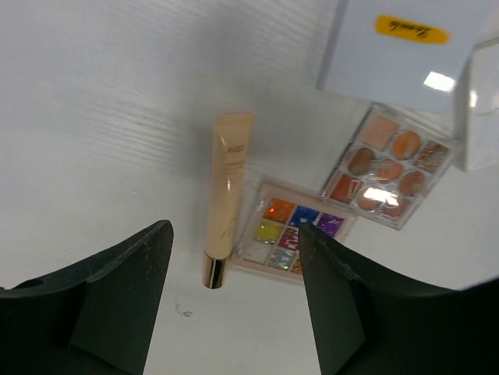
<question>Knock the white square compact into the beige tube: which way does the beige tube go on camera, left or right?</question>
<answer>Left.</answer>
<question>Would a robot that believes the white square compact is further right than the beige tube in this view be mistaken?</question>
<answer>No.</answer>
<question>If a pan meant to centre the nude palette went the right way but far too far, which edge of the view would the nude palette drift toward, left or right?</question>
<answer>Left.</answer>
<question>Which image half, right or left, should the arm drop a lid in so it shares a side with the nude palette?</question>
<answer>Right.</answer>
